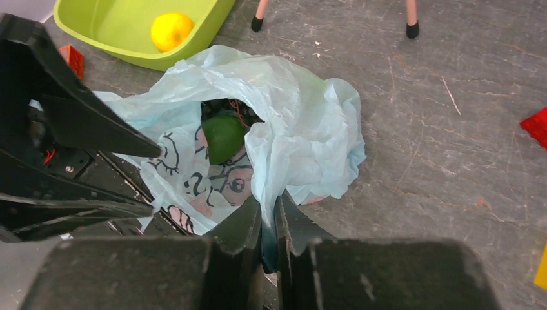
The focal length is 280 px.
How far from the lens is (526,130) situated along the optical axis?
0.403 m

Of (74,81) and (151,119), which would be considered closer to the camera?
(74,81)

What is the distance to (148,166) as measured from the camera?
27.7 centimetres

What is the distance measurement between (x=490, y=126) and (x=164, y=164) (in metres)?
0.457

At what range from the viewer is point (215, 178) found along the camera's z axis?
42.6 centimetres

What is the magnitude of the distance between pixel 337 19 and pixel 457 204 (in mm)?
360

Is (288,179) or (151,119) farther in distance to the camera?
(151,119)

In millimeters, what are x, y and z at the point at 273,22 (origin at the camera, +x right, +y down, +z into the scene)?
(2, -245, 509)

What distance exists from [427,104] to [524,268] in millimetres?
249

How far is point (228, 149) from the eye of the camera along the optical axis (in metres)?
0.397

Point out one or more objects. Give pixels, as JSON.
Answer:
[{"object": "plastic bag", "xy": [303, 123]}]

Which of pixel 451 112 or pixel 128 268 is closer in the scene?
pixel 128 268

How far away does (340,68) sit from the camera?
466mm

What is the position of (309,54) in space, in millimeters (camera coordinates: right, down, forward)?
(64, -175, 481)

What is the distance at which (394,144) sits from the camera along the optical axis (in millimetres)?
419

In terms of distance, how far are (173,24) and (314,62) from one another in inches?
9.44

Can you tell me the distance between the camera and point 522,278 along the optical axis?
0.351 meters

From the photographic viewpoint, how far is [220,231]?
0.082 meters
